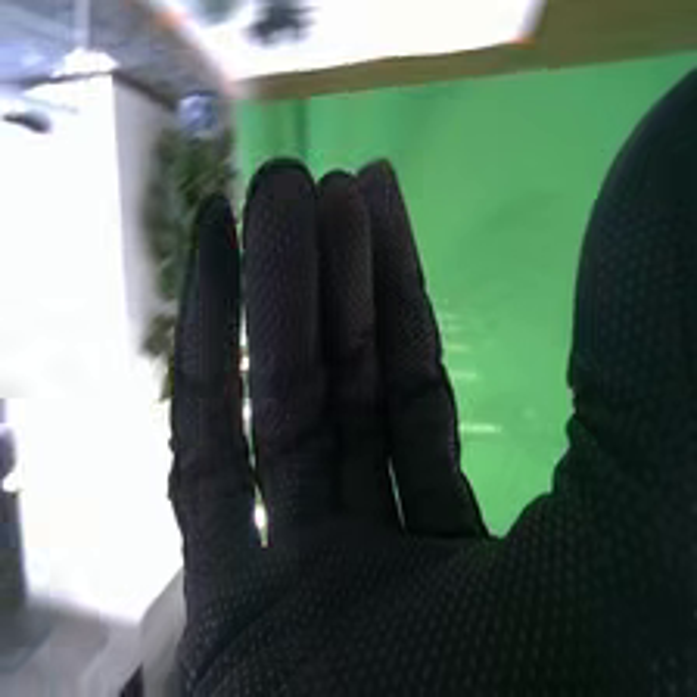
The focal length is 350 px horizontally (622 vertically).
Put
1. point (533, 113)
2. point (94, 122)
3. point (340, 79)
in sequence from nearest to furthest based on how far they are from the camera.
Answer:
point (340, 79) < point (533, 113) < point (94, 122)

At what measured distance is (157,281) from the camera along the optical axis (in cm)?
277.2

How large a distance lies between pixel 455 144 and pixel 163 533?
9.746ft

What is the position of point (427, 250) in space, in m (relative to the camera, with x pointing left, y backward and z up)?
(-0.257, -1.192, 0.183)

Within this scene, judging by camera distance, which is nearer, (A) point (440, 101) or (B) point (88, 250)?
(A) point (440, 101)

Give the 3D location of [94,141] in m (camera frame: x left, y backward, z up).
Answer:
(1.779, -2.411, 0.798)

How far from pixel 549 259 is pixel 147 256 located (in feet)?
8.970

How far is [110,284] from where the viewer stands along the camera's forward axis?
256.0 centimetres

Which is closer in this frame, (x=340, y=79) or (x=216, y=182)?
(x=340, y=79)

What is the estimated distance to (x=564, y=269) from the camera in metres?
1.122

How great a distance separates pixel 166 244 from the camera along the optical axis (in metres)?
2.807

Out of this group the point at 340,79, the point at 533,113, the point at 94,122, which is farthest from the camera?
the point at 94,122

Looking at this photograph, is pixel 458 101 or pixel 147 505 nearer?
pixel 458 101

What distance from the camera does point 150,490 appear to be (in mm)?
2894

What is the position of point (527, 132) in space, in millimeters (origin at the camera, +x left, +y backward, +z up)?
(-552, -1098, 379)

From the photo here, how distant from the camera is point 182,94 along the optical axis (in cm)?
269.5

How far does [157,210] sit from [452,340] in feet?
8.103

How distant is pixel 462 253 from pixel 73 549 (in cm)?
326.0

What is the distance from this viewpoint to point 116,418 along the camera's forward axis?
268.9 cm

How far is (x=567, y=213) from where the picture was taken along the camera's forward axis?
110.3 centimetres

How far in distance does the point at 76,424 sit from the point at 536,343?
10.162 ft

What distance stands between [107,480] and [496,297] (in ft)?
9.623

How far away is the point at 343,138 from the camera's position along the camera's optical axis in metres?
1.218
